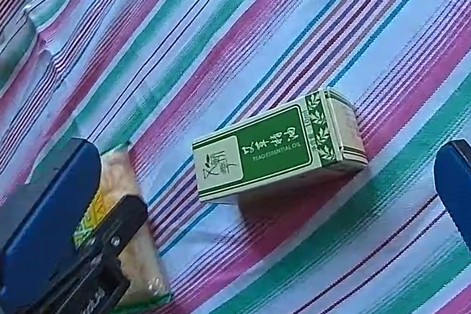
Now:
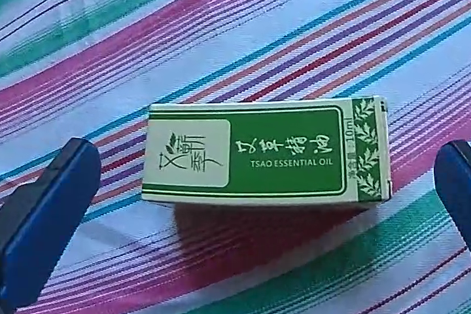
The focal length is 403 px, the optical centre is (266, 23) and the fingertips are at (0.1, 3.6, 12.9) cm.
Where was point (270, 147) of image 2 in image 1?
[262, 145]
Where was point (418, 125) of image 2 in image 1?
[388, 93]
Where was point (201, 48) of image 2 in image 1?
[227, 89]
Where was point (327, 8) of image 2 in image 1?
[302, 27]
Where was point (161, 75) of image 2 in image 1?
[208, 117]
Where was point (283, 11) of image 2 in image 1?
[274, 41]
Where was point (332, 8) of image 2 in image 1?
[306, 25]
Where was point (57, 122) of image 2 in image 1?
[156, 170]
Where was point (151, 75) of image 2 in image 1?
[203, 119]
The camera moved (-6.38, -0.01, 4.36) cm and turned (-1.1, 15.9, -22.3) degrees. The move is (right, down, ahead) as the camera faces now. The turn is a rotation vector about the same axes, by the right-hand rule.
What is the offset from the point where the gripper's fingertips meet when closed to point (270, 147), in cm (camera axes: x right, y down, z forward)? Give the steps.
Match in image 1: (262, 145)
Lens distortion: small
Corrected for the turn = (262, 145) rotated by (1.1, -15.9, 22.3) degrees = (102, 110)
Parallax in x = 102 - 270 = -168 px
Pixels from centre = 102 - 266 = -164 px
Depth = (focal length * move right - pixels from centre * move ahead) / parallax = (403 * (-6.38) - (-164) * 4.36) / (-168) = (-2571.14 - (-715.04)) / (-168) = -1856.1 / (-168) = 11.0 cm
Right of the camera = (x - centre x) * depth / focal length = (270 - 266) * 11.0 / 403 = 0.1 cm
Down from the camera = (y - centre y) * depth / focal length = (147 - 23) * 11.0 / 403 = 3.4 cm
Offset = (right, down, depth) - fingertips = (0.1, 3.4, 11.0) - (0.1, 3.6, 12.9) = (0.0, -0.2, -1.9) cm
If I closed now, would that point be between the fingertips? yes
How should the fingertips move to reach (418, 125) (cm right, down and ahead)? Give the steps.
Match in image 1: (388, 93)
Lens distortion: large, but it mostly cancels out here
Corrected for the turn = (388, 93) rotated by (1.1, -15.9, 22.3) degrees = (243, 101)
Parallax in x = 243 - 418 = -175 px
Pixels from centre = 243 - 266 = -23 px
Depth = (focal length * move right - pixels from centre * move ahead) / parallax = (403 * (-6.38) - (-23) * 4.36) / (-175) = (-2571.14 - (-100.28)) / (-175) = -2470.86 / (-175) = 14.1 cm
Right of the camera: about 5.7 cm
Down from the camera: about 3.9 cm
Offset = (right, down, depth) - fingertips = (5.7, 3.9, 14.1) - (0.1, 3.6, 12.9) = (5.6, 0.3, 1.2) cm
If I closed now, would that point be between the fingertips? no
